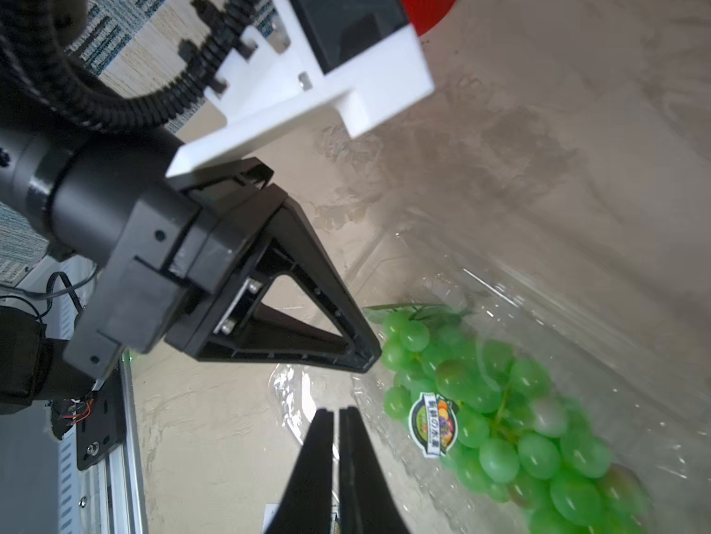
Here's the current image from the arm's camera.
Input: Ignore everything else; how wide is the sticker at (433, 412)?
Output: around 2.1 cm
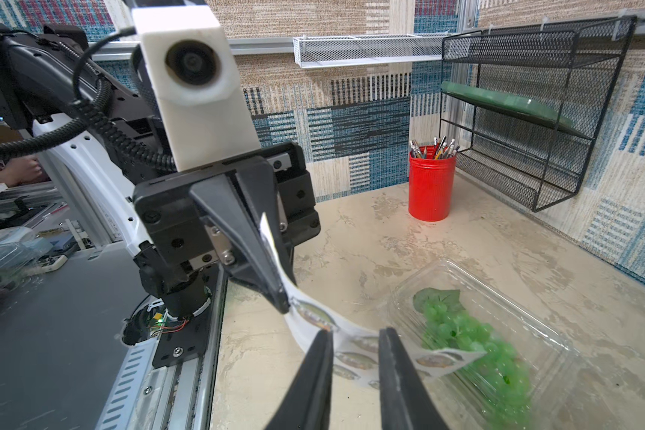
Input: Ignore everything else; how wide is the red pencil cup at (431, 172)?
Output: around 10.1 cm
